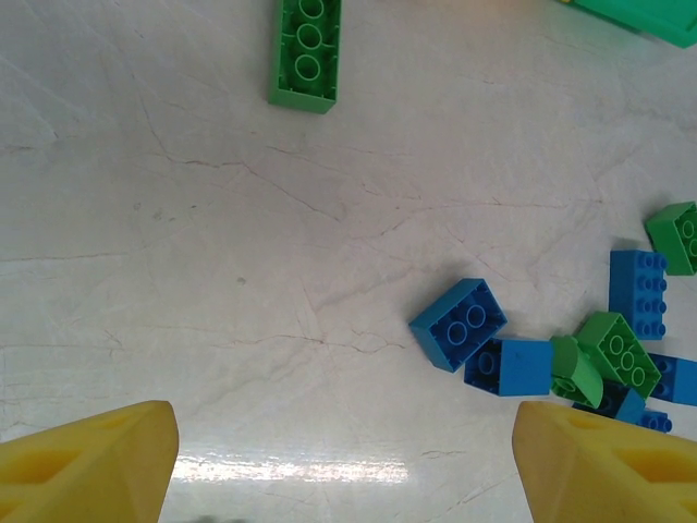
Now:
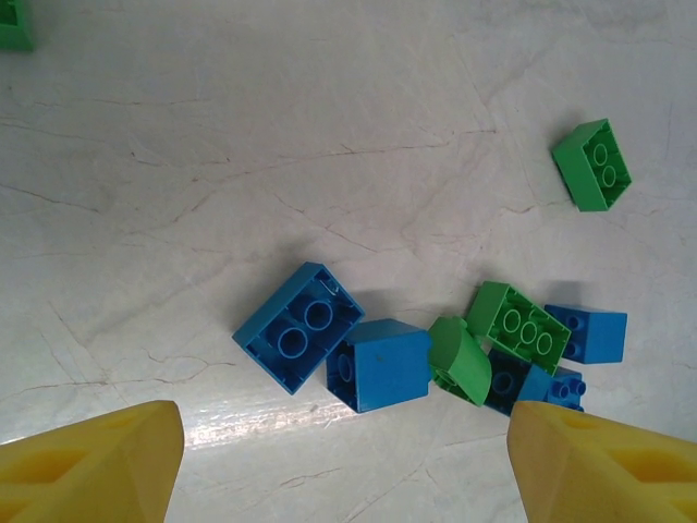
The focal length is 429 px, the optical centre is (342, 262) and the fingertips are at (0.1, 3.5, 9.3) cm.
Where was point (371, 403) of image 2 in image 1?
[509, 390]
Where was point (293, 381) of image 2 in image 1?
[454, 363]
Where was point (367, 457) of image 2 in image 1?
[486, 447]
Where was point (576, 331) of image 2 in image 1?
[665, 373]
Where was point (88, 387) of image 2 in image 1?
[312, 342]
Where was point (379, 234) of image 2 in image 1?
[512, 268]
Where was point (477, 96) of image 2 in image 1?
[589, 174]
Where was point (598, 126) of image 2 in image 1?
[686, 207]
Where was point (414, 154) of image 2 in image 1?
[541, 211]
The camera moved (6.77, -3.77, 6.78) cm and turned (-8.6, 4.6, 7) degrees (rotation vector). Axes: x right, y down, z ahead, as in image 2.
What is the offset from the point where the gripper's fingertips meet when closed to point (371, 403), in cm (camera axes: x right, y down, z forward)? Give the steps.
Match in image 1: (509, 390)
Lens distortion: small
With the camera's turn undone = (509, 390) rotated by (8.6, -4.6, -7) degrees = (476, 302)
Parallax in x = 476 − 371 = 105 px
Pixels from centre = 476 − 342 = 134 px
Depth = (focal length × move right − pixels from centre × move ahead) ÷ parallax = (429 × 6.77 − 134 × 6.78) ÷ 105 = (2904.33 − 908.52) ÷ 105 = 1995.81 ÷ 105 = 19.0 cm
Right of the camera = (x − centre x) × depth ÷ focal length = (371 − 342) × 19.0 ÷ 429 = 1.3 cm
Down from the camera = (y − centre y) × depth ÷ focal length = (403 − 262) × 19.0 ÷ 429 = 6.2 cm
Offset = (right, down, depth) − fingertips = (1.3, 6.2, 19.0) − (0.1, 3.5, 9.3) = (1.2, 2.7, 9.7) cm
Between the fingers? no
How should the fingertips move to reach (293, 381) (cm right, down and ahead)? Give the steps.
Match in image 1: (454, 363)
Lens distortion: small
With the camera's turn undone = (454, 363) rotated by (8.6, -4.6, -7) degrees = (423, 284)
Parallax in x = 423 − 293 = 130 px
Pixels from centre = 423 − 342 = 81 px
Depth = (focal length × move right − pixels from centre × move ahead) ÷ parallax = (429 × 6.77 − 81 × 6.78) ÷ 130 = (2904.33 − 549.18) ÷ 130 = 2355.15 ÷ 130 = 18.1 cm
Right of the camera = (x − centre x) × depth ÷ focal length = (293 − 342) × 18.1 ÷ 429 = -2.1 cm
Down from the camera = (y − centre y) × depth ÷ focal length = (381 − 262) × 18.1 ÷ 429 = 5.0 cm
Offset = (right, down, depth) − fingertips = (-2.1, 5.0, 18.1) − (0.1, 3.5, 9.3) = (-2.2, 1.5, 8.8) cm
Between the fingers? no
